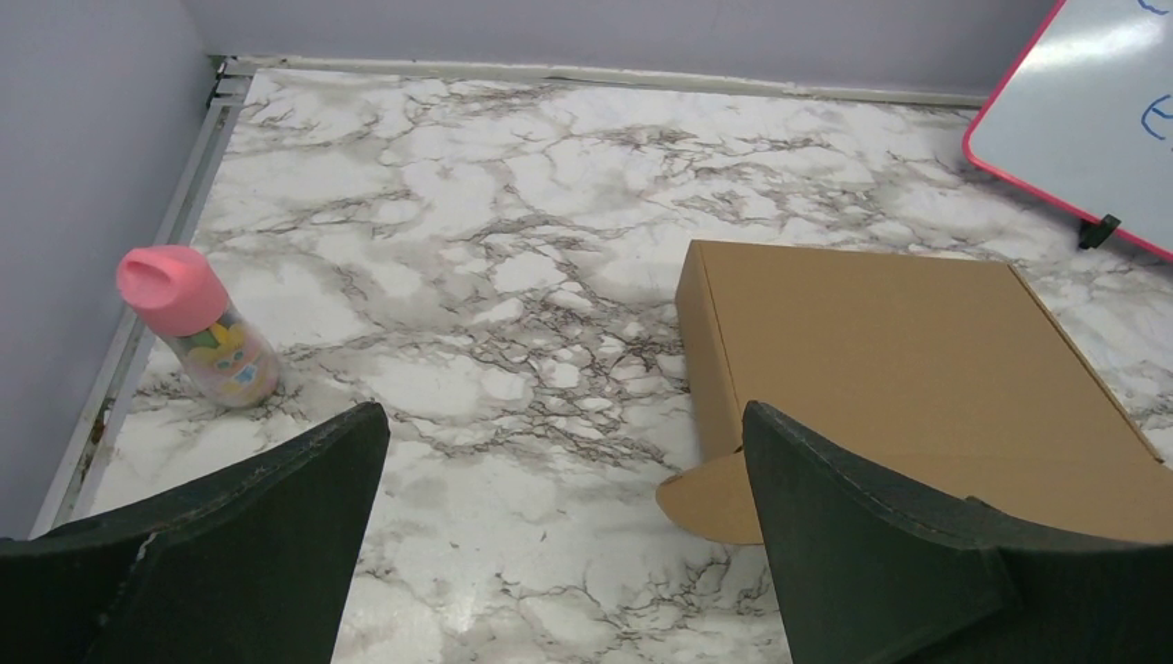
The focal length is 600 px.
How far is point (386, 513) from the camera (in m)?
0.375
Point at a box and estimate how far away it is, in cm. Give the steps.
Location: (906, 352)
Edge pixels: (690, 390), (1129, 419)
Size in pixels = √((1129 - 690)² + (419 - 390)²) = 440 px
Actual size ≈ 27.1 cm
Depth = focal length · actual size / size in pixels = 600 · 27.1 / 440 = 37.0 cm
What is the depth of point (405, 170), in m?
0.533
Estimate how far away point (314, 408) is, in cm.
40.7
